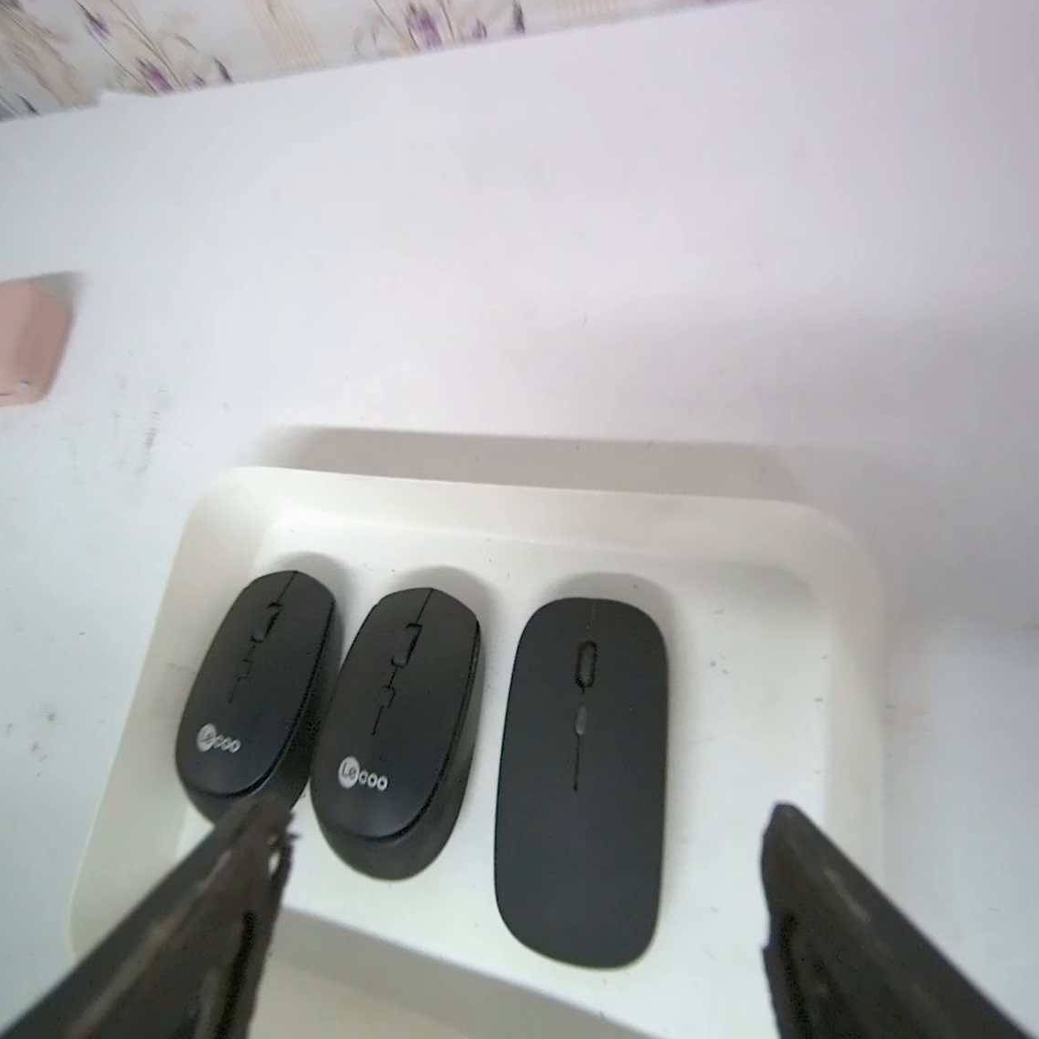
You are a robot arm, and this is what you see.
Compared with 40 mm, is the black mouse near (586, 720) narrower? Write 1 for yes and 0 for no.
0
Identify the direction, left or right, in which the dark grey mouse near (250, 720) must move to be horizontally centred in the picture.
right
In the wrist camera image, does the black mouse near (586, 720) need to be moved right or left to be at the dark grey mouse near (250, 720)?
left
